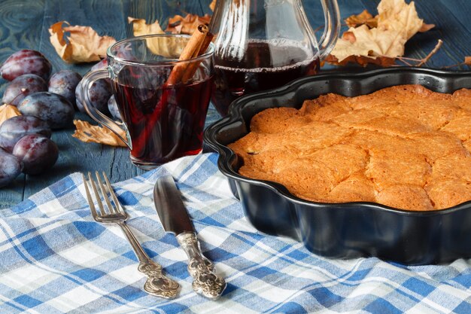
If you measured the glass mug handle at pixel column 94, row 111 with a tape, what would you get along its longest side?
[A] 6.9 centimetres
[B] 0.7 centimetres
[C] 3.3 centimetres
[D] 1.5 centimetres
A
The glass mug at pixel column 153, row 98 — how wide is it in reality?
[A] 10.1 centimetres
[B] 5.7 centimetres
A
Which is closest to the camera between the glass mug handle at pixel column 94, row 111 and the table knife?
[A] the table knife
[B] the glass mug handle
A
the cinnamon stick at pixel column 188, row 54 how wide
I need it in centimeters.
1.1 centimetres.
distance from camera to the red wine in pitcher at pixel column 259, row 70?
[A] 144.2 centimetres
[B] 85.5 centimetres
B
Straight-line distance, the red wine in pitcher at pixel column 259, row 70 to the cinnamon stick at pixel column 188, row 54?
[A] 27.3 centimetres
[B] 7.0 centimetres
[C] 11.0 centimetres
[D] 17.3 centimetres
B
